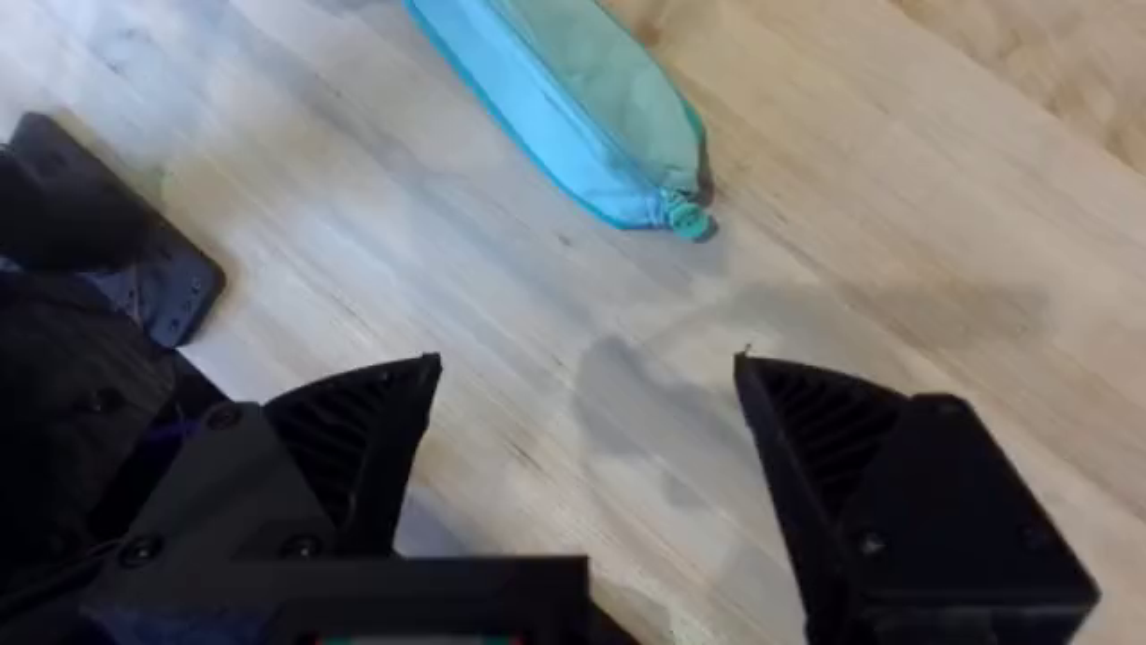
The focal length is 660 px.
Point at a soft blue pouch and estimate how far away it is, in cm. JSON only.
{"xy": [570, 83], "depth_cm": 33.1}
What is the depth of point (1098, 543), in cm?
35.2
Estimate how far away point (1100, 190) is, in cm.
33.9
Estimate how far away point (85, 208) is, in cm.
42.5
